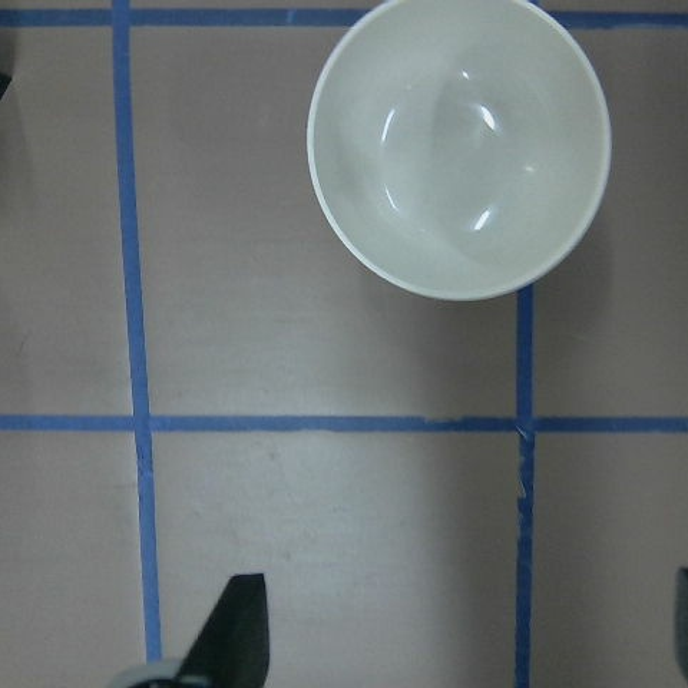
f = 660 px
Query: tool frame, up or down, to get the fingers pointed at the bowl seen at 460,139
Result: up
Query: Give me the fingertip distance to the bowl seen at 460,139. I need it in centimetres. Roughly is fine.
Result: 30
